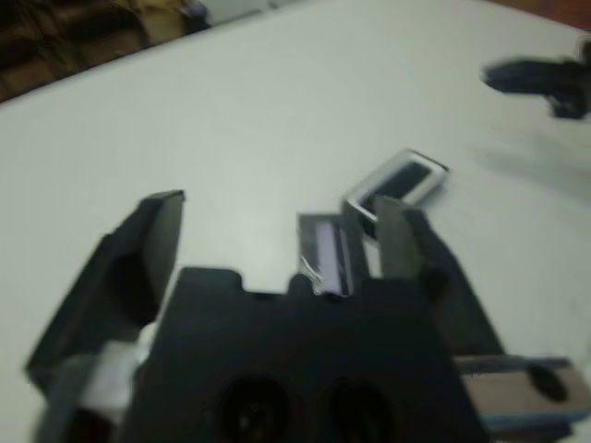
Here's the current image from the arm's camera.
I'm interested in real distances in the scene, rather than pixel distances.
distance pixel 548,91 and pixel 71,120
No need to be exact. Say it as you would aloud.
five hundred eighty-three millimetres
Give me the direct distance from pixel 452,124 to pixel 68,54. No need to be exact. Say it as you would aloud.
two thousand four hundred ninety-six millimetres
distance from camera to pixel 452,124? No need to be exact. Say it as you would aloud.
three hundred forty-two millimetres
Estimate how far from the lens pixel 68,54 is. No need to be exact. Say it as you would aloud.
one thousand eight hundred sixty millimetres
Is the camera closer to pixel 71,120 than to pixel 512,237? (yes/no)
no
